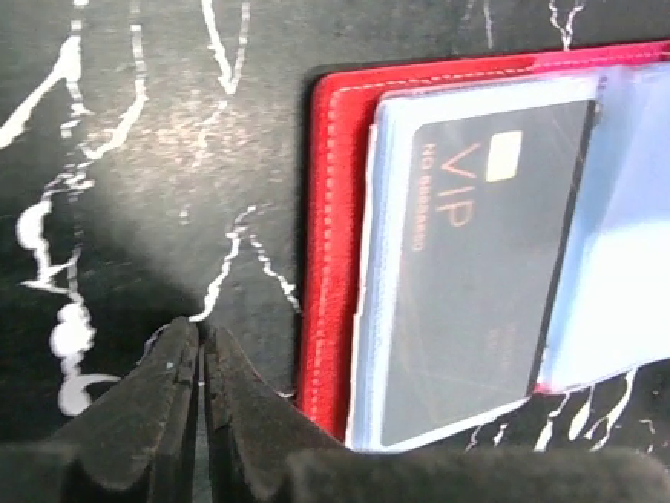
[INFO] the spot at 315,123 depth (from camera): 14.1 cm
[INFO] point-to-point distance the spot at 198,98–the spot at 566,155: 9.1 cm
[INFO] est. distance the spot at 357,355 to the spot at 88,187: 7.7 cm
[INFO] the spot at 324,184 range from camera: 14.6 cm
